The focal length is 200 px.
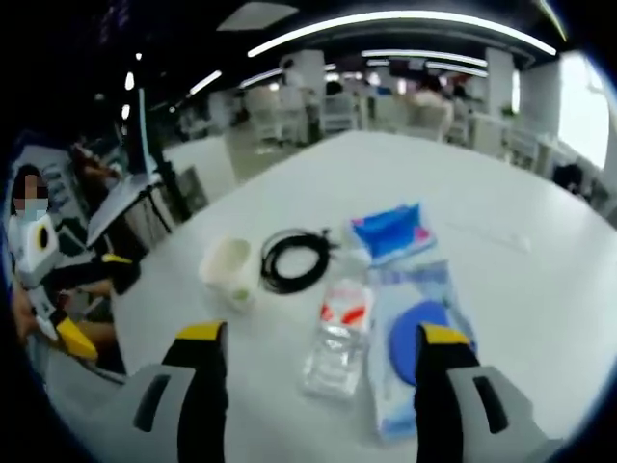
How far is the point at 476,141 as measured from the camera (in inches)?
76.27

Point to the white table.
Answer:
[501,192]

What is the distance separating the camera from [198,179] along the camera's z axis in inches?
63.15

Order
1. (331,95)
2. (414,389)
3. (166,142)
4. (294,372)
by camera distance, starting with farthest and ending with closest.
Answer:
(166,142) > (331,95) > (294,372) > (414,389)

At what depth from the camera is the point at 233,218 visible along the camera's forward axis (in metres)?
0.439

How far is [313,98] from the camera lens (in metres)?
2.744

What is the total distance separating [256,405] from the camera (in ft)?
0.510

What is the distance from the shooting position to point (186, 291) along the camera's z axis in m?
0.288

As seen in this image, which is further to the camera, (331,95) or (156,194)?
(331,95)

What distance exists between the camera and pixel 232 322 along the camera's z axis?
0.241 m

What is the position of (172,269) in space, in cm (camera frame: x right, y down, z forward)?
(-29.6, 6.9, 33.5)

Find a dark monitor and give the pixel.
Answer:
(145, 125)

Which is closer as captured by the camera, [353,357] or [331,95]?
[353,357]

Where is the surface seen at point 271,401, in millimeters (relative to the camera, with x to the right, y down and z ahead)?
(-49, 175, 159)

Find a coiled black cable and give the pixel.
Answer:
[294, 258]

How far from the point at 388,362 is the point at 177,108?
5.533 m

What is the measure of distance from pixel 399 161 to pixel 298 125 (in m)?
2.713

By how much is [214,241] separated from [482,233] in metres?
0.528

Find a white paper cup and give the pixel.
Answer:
[228,270]

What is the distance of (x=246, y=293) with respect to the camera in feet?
0.743

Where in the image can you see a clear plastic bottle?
(338, 334)

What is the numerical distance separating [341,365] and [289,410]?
0.249ft

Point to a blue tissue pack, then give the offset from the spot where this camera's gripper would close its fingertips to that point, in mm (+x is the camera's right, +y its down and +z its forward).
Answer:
(390, 231), offset (101, -61, 176)
